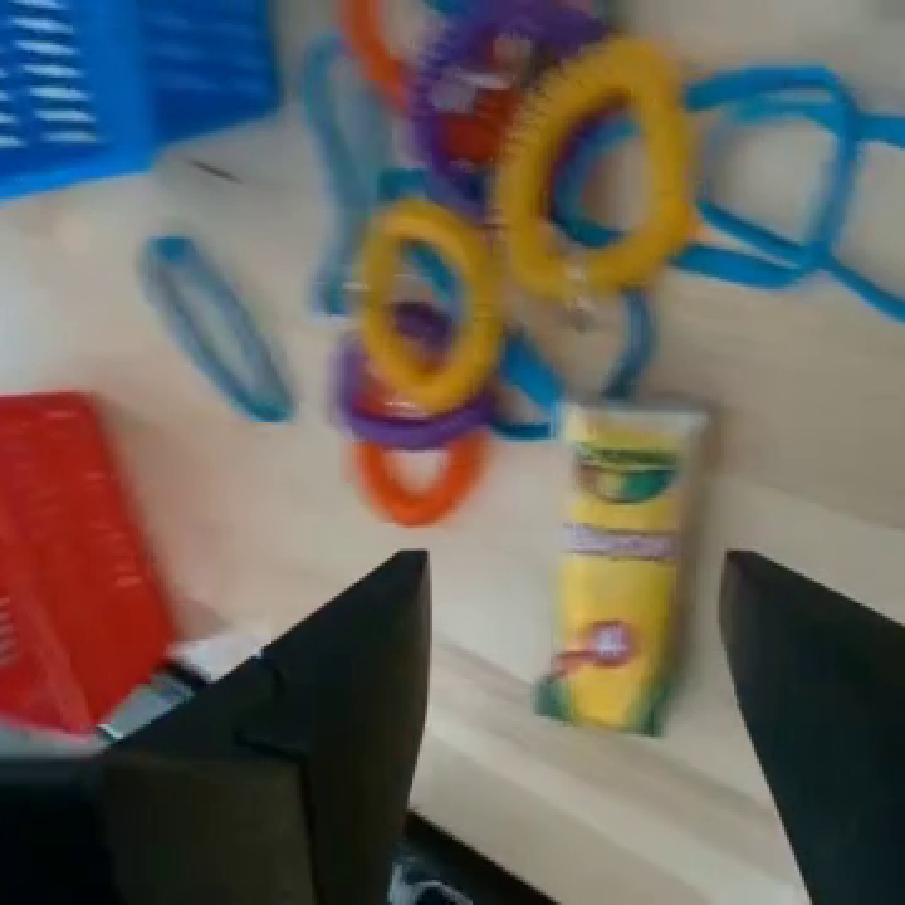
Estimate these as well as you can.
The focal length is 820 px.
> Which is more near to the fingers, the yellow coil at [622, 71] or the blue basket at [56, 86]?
yellow coil
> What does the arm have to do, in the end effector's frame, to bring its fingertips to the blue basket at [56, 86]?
left: 6.3 inches / up: 2.9 inches / forward: 7.8 inches
